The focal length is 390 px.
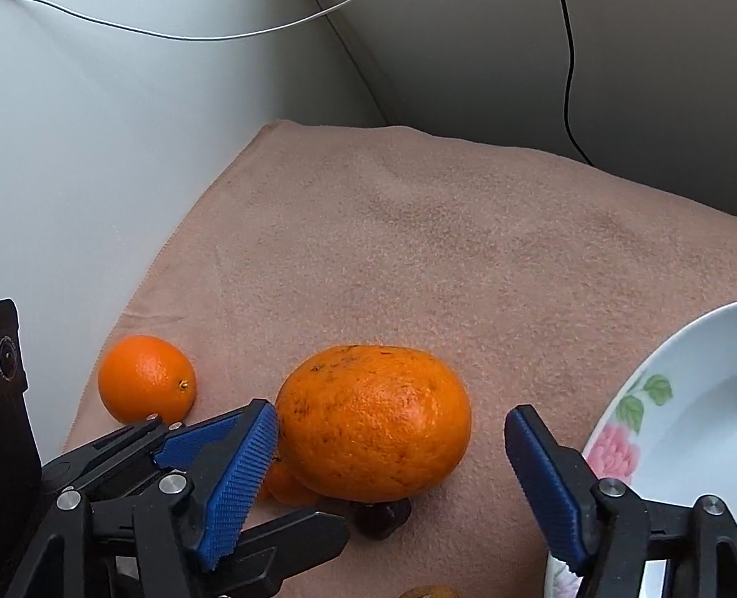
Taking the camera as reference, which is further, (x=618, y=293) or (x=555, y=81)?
(x=555, y=81)

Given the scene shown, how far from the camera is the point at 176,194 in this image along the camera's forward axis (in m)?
0.328

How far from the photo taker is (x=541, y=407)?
0.145 meters

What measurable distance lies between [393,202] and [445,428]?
15.8cm

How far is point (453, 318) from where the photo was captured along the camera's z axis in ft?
0.595

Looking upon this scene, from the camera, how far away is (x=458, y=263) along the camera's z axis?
0.194 m

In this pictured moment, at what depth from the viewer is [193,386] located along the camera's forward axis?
0.754 ft

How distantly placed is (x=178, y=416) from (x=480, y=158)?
25.3 centimetres

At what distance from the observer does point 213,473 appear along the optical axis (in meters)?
0.078

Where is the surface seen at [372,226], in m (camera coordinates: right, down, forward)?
(0.003, -0.045, 0.233)

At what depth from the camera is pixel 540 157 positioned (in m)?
0.204

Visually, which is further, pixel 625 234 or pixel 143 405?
pixel 143 405

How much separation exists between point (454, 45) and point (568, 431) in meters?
0.344

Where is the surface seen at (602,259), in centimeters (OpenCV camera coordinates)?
(11.1, -1.9, 16.0)

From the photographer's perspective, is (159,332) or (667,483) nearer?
(667,483)

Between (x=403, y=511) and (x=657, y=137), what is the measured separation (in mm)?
342

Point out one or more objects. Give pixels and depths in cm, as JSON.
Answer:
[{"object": "big rough orange", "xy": [379, 420], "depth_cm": 10.7}]

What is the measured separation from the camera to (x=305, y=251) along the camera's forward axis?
250mm
